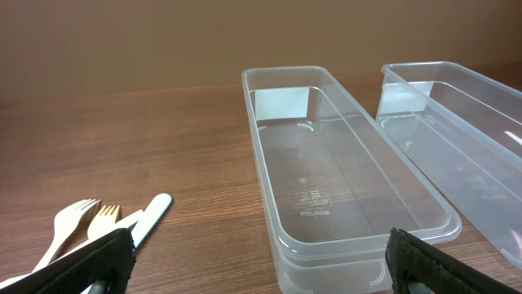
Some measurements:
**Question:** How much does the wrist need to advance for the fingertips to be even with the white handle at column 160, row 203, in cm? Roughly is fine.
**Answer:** 18

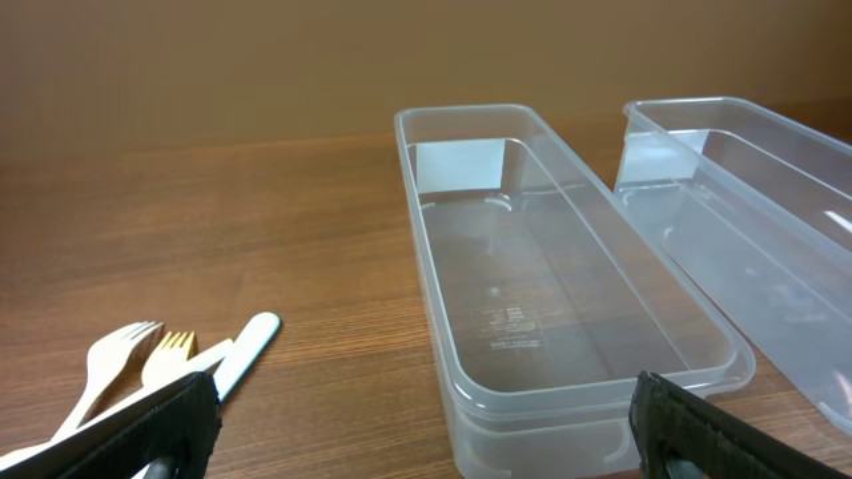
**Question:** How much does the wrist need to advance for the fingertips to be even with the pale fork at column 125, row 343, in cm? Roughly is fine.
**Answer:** 16

